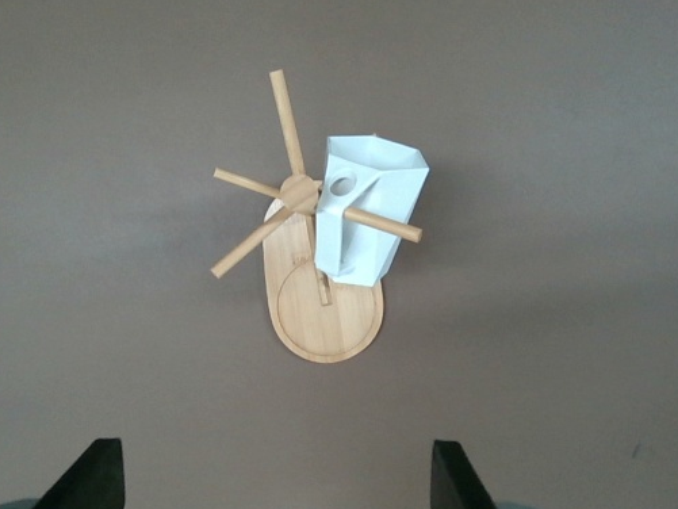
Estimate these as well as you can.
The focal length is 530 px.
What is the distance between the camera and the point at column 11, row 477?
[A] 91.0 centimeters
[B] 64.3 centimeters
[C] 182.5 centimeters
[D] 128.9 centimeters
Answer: [B] 64.3 centimeters
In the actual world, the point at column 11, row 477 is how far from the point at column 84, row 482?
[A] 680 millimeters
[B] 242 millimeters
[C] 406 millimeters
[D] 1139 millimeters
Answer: [A] 680 millimeters
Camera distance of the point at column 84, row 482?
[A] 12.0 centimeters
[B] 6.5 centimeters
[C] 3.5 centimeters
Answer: [A] 12.0 centimeters
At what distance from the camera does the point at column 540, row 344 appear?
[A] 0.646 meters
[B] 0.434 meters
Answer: [A] 0.646 meters
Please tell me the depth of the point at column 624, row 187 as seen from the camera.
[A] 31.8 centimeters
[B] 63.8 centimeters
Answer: [B] 63.8 centimeters
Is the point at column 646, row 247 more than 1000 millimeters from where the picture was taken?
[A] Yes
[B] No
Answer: [B] No
